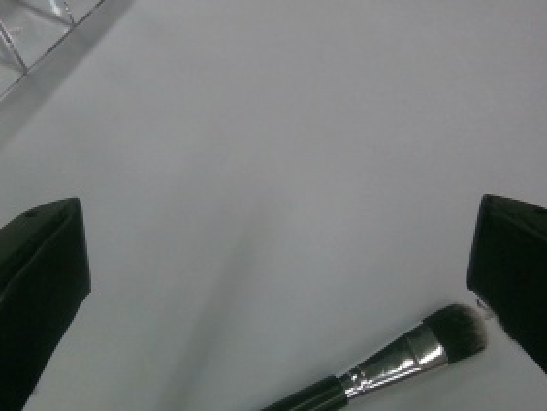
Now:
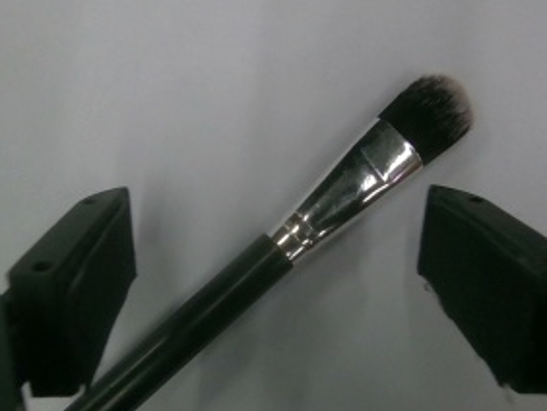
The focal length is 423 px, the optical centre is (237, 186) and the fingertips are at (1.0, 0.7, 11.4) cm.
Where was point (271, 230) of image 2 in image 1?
[338, 373]
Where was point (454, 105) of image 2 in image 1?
[474, 328]
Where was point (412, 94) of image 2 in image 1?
[446, 312]
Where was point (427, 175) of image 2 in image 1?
[452, 373]
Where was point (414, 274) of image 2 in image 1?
out of view
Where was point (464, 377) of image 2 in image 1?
out of view
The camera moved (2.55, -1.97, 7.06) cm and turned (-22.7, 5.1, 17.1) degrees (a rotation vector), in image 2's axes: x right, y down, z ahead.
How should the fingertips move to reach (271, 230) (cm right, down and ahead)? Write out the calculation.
In image 1: (338, 373)
Lens distortion: small
Without the rotation = (338, 373) rotated by (22.7, -5.1, -17.1) degrees = (315, 167)
Shift in y = 167 - 230 = -63 px
Pixels from centre = 167 - 186 = -19 px
Depth = (focal length * move down - pixels from centre * move ahead) / shift = (423 * (-1.97) - (-19) * 7.06) / (-63) = (-833.31 - (-134.14)) / (-63) = -699.17 / (-63) = 11.1 cm
Right of the camera = (x - centre x) * depth / focal length = (271 - 237) * 11.1 / 423 = 0.9 cm
Down from the camera = (y - centre y) * depth / focal length = (230 - 186) * 11.1 / 423 = 1.2 cm
From the fingertips = (right, down, depth) - fingertips = (0.9, 1.2, 11.1) - (1.0, 0.7, 11.4) = (-0.1, 0.5, -0.3) cm
Between the fingers? yes
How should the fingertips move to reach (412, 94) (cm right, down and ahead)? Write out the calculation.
In image 1: (446, 312)
Lens distortion: small, but the point shifts too little to triangulate reliably
Depth ≈ 12.1 cm
Right of the camera = (x - centre x) * depth / focal length = (412 - 237) * 12.1 / 423 = 5.0 cm
Down from the camera = (y - centre y) * depth / focal length = (94 - 186) * 12.1 / 423 = -2.6 cm
From the fingertips = (right, down, depth) - fingertips = (5.0, -2.6, 12.1) - (1.0, 0.7, 11.4) = (4.0, -3.3, 0.7) cm
Between the fingers? no
